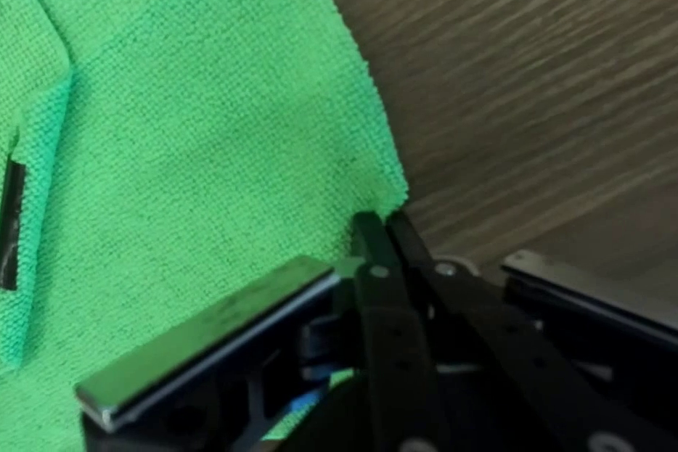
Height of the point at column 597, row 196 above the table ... 0.0cm
